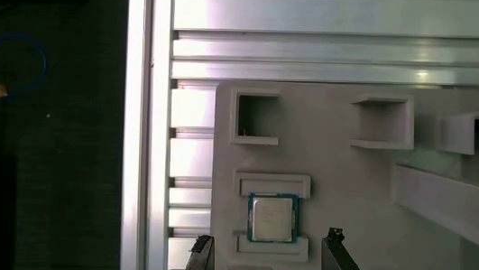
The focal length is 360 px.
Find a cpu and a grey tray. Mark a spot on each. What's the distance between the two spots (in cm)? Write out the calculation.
Cpu: at (272, 218), depth ≈ 26.7 cm
Grey tray: at (338, 176), depth ≈ 28.3 cm
Gap across the image ≈ 6.0 cm
Depth gap = 28.3 - 26.7 = 1.6 cm
Total distance = √(gap across the image² + depth gap²) = √(6.0² + 1.6²) = 6.2 cm
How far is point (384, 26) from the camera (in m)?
0.293
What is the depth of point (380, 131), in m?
0.283
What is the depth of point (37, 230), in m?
1.129
